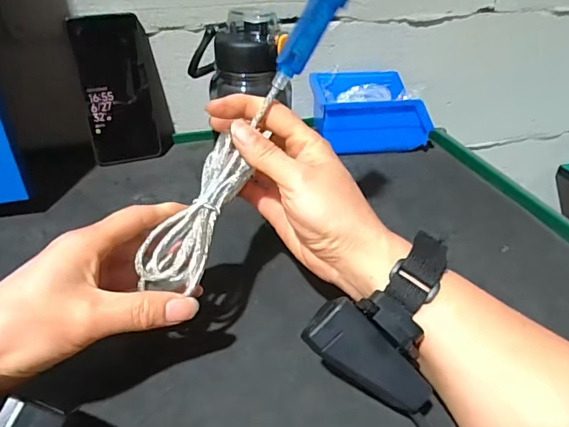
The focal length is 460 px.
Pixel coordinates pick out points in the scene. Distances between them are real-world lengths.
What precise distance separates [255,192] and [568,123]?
68.1 cm

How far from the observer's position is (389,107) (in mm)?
536

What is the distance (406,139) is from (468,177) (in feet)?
0.328

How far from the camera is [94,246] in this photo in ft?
0.867

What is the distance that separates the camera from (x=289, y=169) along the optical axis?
0.288 meters

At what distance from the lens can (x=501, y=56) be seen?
2.232 feet

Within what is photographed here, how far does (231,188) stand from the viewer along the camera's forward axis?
31.6cm

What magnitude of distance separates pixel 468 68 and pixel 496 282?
1.322 ft

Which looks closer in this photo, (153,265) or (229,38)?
(153,265)

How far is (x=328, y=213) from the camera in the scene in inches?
11.00

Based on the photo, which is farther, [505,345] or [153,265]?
[153,265]

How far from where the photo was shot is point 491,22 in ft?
2.130

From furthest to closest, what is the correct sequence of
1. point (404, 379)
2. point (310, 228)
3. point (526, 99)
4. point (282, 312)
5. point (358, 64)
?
point (526, 99)
point (358, 64)
point (282, 312)
point (310, 228)
point (404, 379)

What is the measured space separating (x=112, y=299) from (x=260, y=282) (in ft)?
0.503

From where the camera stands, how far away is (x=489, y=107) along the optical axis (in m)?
0.716

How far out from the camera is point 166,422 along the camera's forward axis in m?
0.274

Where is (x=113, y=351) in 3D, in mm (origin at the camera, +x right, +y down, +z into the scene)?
(-115, 93, 312)

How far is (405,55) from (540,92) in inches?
9.95

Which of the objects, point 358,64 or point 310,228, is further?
point 358,64

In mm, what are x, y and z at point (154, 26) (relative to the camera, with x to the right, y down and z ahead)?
(-147, -211, 523)

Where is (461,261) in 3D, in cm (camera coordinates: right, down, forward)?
(15.7, 4.2, 41.1)

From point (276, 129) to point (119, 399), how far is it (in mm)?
202

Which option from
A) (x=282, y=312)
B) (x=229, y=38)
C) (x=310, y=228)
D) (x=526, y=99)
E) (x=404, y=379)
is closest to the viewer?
(x=404, y=379)
